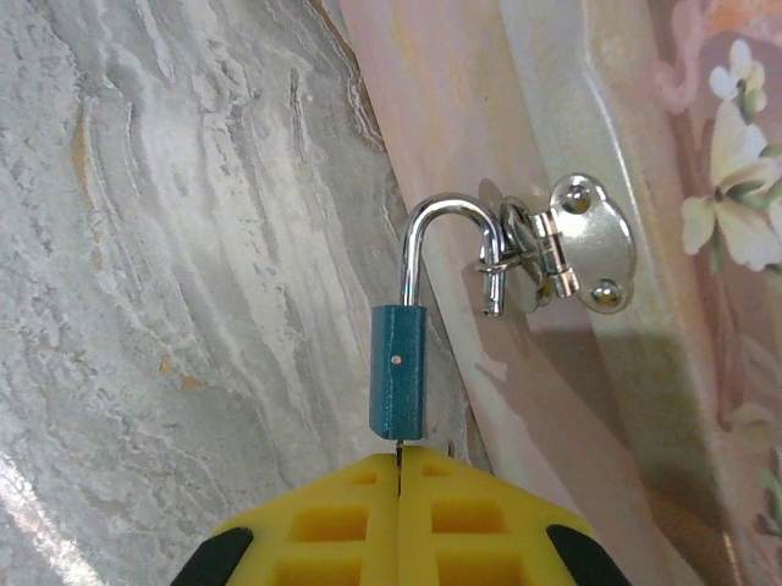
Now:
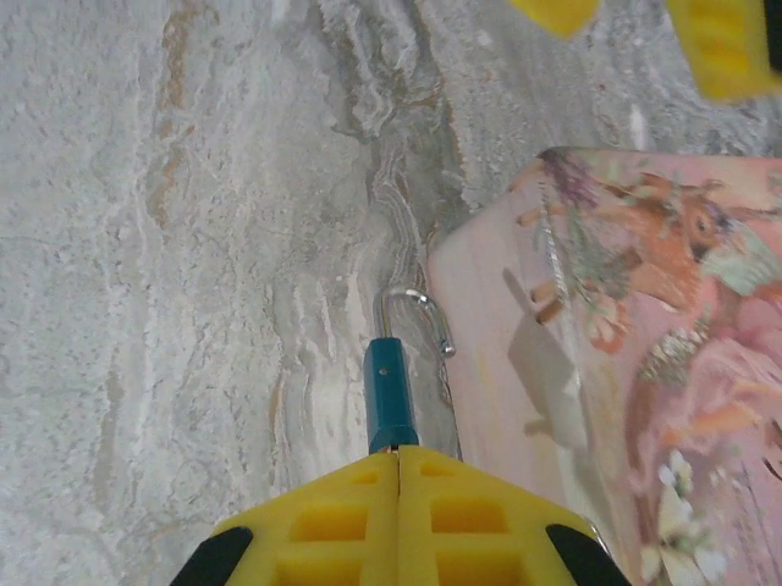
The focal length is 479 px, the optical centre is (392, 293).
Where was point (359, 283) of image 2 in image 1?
out of view
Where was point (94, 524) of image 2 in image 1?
out of view
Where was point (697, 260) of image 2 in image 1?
out of view
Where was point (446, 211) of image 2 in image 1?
out of view
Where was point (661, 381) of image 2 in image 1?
out of view
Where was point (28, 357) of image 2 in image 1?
out of view
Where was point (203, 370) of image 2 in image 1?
out of view
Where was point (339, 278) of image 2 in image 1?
out of view
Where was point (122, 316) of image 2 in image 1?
out of view
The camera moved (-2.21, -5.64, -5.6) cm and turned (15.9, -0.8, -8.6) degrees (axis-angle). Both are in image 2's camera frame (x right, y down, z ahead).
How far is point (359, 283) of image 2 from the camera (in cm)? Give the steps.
Match in image 1: out of view, so can't triangulate
Depth by eye ≈ 21.0 cm
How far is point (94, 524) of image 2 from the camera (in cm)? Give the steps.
Match in image 1: out of view, so can't triangulate
Depth by eye ≈ 15.7 cm
